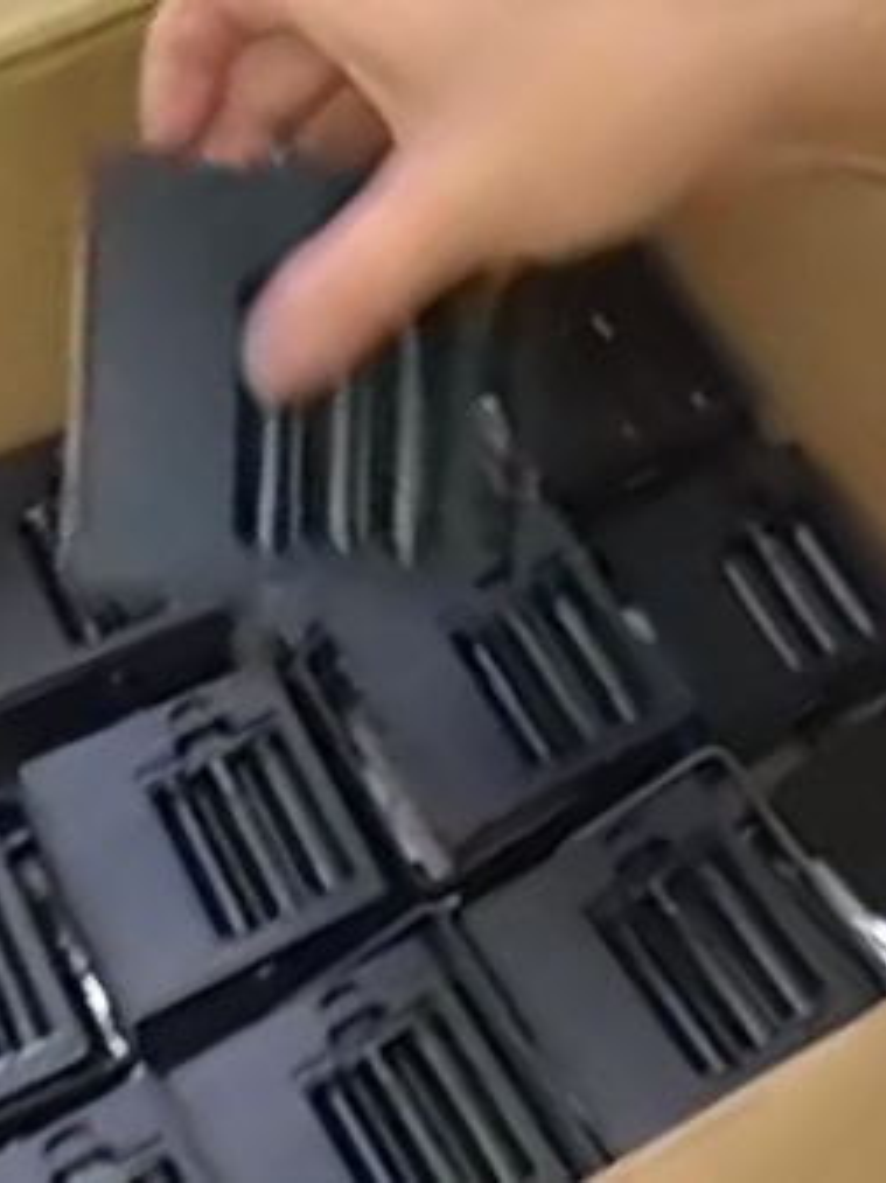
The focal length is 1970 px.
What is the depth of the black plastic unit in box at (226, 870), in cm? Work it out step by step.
Opposite edges: (66, 901), (328, 774)
True span ≈ 8.4 cm
Apparent span = sqrt((328 - 66)^2 + (901 - 774)^2) = 291 px
Depth = focal length * true span / apparent span = 1970 * 8.4 / 291 = 56.9 cm
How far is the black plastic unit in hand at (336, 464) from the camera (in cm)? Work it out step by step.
Opposite edges: (128, 149), (128, 606)
True span ≈ 9.2 cm
Apparent span = 606 - 149 = 457 px
Depth = focal length * true span / apparent span = 1970 * 9.2 / 457 = 39.7 cm
